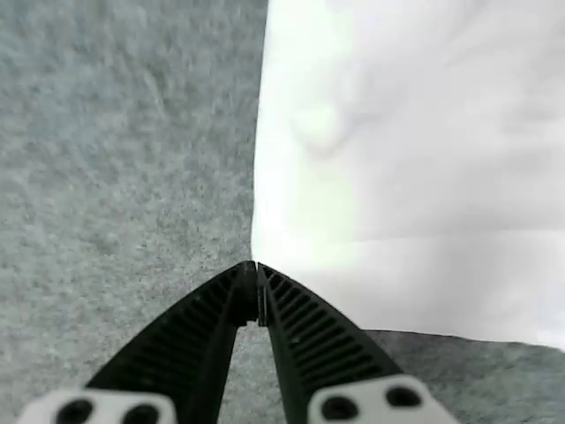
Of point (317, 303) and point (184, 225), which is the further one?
point (184, 225)

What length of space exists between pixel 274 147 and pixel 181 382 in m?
0.107

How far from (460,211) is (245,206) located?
94mm

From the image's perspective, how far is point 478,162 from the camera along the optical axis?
16.9 cm

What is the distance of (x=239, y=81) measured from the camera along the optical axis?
0.519ft

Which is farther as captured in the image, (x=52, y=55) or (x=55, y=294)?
(x=55, y=294)

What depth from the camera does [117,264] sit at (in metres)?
0.187

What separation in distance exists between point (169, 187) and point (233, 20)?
0.236 feet

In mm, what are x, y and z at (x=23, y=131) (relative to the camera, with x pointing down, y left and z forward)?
(-31, 101, 163)

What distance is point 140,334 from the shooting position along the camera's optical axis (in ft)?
0.311

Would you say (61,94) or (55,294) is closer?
(61,94)

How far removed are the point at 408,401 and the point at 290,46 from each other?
126 mm

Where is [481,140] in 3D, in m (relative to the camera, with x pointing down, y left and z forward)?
(-0.027, -0.087, 0.166)

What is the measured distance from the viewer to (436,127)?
165 mm

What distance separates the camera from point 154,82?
0.517ft

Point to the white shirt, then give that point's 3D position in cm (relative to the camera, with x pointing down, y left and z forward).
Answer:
[406, 158], at (-2.0, -5.7, 16.9)

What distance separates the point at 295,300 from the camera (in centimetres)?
10.8

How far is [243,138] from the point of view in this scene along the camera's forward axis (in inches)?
6.56
